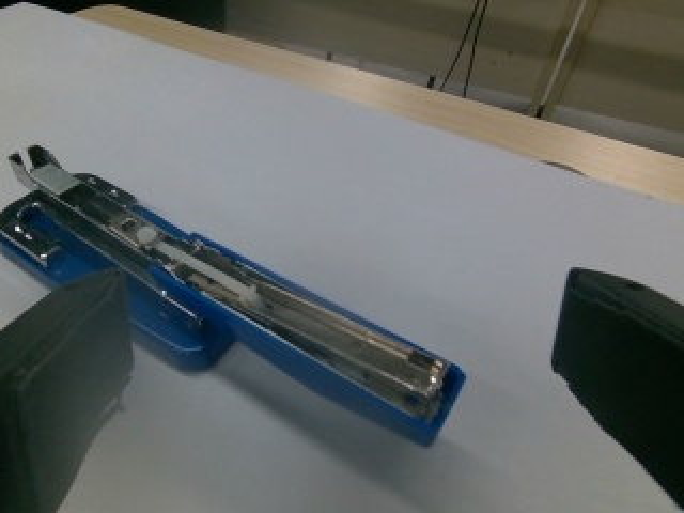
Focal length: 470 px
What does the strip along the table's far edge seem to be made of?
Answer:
Light wood or wood-look laminate
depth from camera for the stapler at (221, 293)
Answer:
about 0.159 meters
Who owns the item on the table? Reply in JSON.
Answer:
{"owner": null, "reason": "can't tell from the photo"}
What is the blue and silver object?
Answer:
It is a stapler that has been opened up.
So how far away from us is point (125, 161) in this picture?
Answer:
about 0.267 meters
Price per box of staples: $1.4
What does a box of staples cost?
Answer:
$1.4 per box
